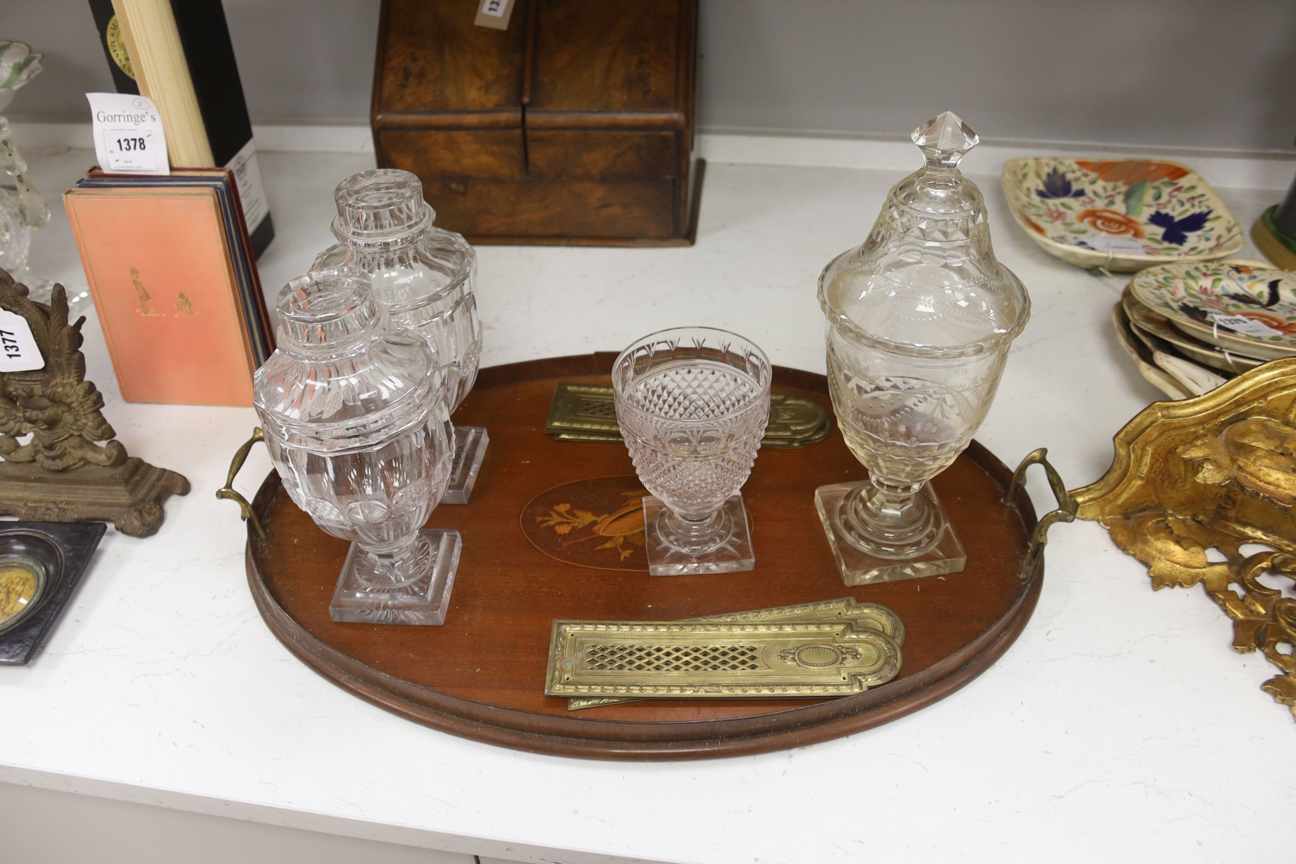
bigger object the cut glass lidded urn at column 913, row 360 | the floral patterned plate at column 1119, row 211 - The cut glass lidded urn.
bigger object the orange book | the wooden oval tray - The wooden oval tray.
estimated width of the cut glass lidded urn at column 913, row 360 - 12cm.
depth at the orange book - 105cm.
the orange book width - 11cm.
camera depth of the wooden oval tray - 91cm.
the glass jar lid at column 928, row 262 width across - 12cm.
